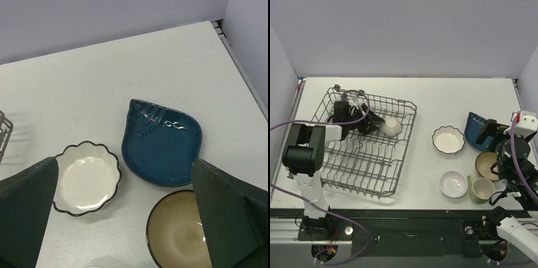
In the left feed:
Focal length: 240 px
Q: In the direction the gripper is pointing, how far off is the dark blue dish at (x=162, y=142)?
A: 214 mm
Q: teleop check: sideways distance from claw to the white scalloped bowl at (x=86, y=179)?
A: 78 mm to the left
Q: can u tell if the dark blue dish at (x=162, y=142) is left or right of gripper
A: right
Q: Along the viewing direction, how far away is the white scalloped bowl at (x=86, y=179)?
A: 471 mm
